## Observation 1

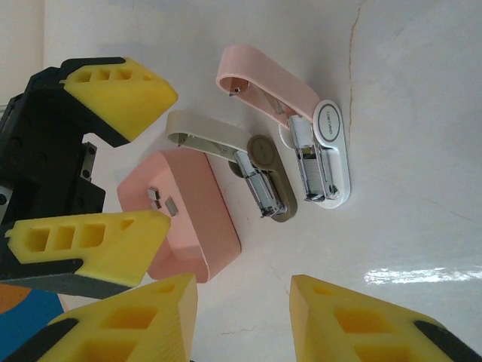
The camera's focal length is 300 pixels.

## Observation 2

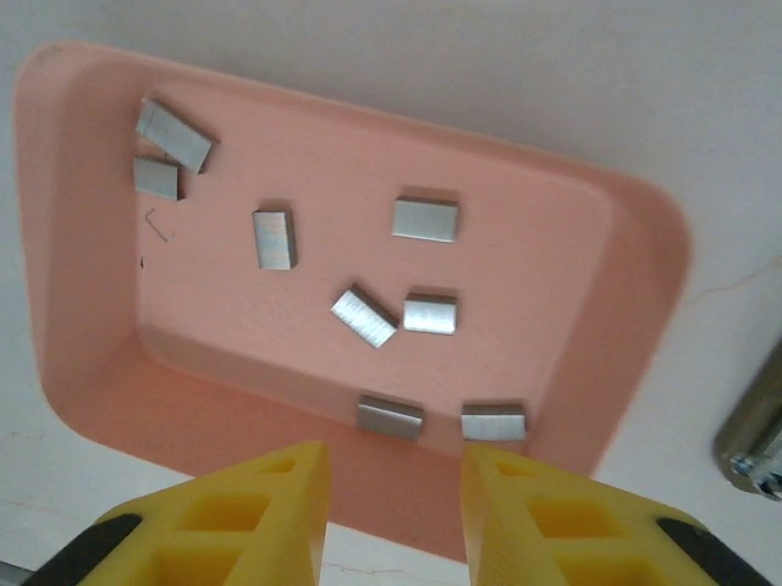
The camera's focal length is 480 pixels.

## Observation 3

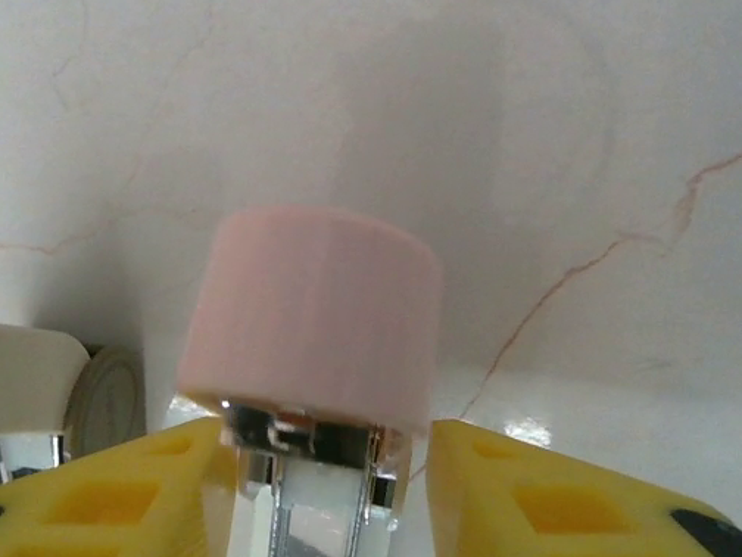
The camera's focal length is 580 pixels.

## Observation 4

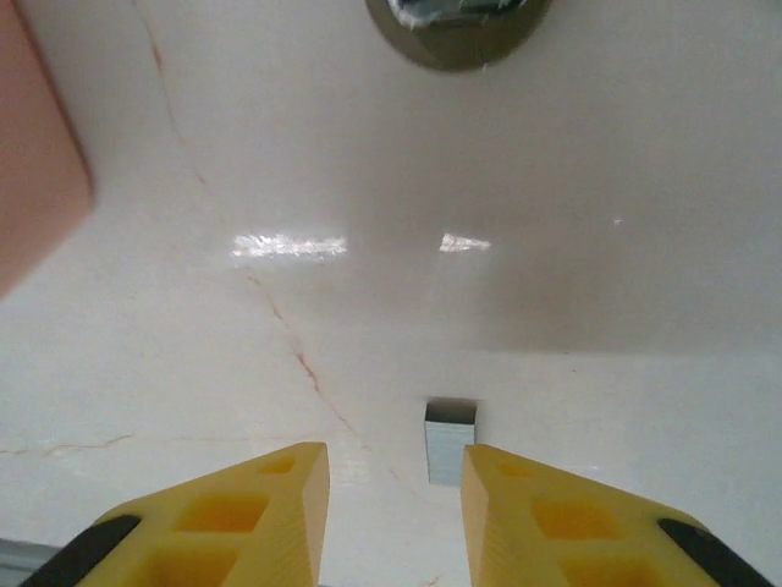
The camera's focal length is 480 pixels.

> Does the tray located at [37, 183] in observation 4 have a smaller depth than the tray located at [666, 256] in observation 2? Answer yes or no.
yes
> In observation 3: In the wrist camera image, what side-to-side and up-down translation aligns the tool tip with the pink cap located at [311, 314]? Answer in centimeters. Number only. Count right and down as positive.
[-0.3, -3.3]
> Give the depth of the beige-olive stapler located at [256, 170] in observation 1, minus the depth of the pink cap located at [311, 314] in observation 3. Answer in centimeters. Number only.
13.8
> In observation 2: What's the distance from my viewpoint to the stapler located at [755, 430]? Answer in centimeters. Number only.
15.9
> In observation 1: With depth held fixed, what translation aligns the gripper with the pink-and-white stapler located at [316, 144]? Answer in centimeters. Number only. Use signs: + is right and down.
[+4.1, -1.6]
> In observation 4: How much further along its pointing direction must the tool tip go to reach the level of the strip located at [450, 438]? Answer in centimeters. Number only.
2.4
